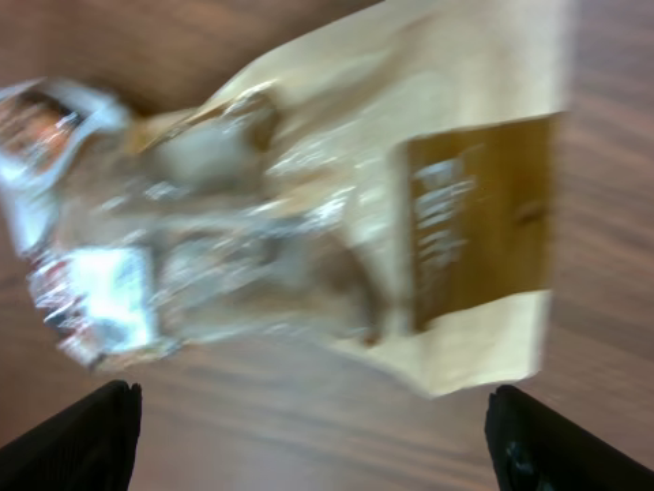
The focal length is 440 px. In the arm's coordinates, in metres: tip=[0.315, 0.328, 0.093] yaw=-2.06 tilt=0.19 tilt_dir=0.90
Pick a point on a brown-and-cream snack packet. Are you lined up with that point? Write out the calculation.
Brown-and-cream snack packet: pixel (418, 89)
Spot straight below the gripper: (355, 260)
Error right in the image ≈ 0.018 m
Error up in the image ≈ 0.060 m
Image right, in the arm's axes = (cos(yaw), sin(yaw)) = (cos(-2.06), sin(-2.06)) = (-0.470, -0.883)
Image up, in the arm's axes = (-sin(yaw), cos(yaw)) = (0.883, -0.470)
Move = error right · image right + error up · image up = 0.018 · (-0.470, -0.883) + 0.060 · (0.883, -0.470) = (0.045, -0.044) m
Goal = tip + move = (0.315, 0.328) + (0.045, -0.044) = (0.360, 0.284) m
Distance to move = √(0.045² + (-0.044)²) = 0.063 m
Lined up (within 0.02 m)? 0.063 ≥ 0.02, so no
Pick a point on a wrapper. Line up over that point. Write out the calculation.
Wrapper: pixel (318, 209)
Spot straight below the gripper: (355, 260)
Error right in the image ≈ -0.013 m
Error up in the image ≈ 0.019 m
Image right, in the arm's axes = (cos(yaw), sin(yaw)) = (cos(-2.06), sin(-2.06)) = (-0.470, -0.883)
Image up, in the arm's axes = (-sin(yaw), cos(yaw)) = (0.883, -0.470)
Move = error right · image right + error up · image up = -0.013 · (-0.470, -0.883) + 0.019 · (0.883, -0.470) = (0.023, 0.003) m
Goal = tip + move = (0.315, 0.328) + (0.023, 0.003) = (0.338, 0.331) m
Distance to move = √(0.023² + 0.003²) = 0.023 m
Lined up before moving (within 0.02 m)? 0.023 ≥ 0.02, so no
